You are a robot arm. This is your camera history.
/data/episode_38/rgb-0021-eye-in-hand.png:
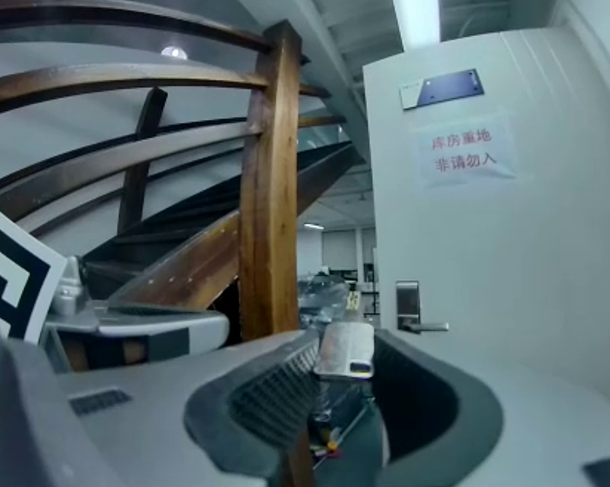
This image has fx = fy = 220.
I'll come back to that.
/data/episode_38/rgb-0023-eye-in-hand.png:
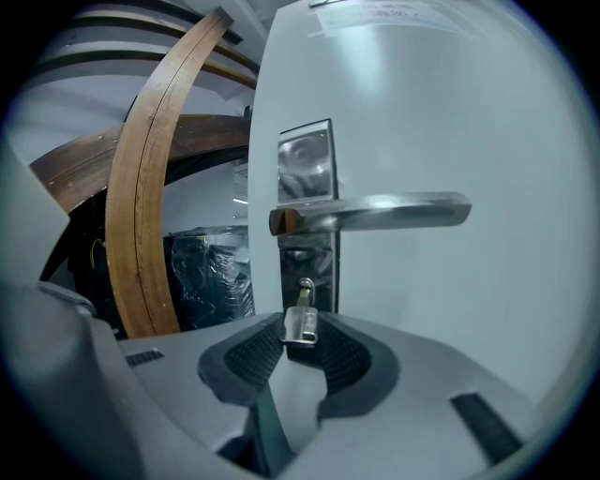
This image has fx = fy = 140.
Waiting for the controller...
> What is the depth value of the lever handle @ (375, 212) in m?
0.070
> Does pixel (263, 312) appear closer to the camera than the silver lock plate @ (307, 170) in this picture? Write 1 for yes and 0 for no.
0
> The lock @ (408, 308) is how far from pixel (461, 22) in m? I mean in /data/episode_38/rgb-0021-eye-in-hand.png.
1.561
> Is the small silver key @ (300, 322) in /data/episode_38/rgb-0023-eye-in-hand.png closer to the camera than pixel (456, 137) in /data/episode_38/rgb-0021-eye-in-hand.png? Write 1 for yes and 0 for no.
1
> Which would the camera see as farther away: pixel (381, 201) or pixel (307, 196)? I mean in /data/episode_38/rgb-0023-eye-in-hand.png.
pixel (307, 196)
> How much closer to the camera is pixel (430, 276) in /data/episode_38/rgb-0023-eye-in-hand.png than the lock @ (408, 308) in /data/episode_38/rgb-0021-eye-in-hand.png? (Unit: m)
0.511
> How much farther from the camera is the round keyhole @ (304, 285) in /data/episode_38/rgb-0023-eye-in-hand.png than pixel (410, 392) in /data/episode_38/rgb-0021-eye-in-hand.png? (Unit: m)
0.081
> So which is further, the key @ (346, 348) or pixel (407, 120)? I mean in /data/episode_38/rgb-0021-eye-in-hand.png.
pixel (407, 120)
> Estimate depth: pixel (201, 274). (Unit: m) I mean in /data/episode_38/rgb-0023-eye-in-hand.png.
0.649
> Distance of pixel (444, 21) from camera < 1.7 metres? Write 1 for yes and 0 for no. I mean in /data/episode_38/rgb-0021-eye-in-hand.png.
1
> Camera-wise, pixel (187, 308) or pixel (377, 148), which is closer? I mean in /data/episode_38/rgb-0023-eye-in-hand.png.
pixel (377, 148)
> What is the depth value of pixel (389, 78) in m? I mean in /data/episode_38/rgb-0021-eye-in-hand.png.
0.656
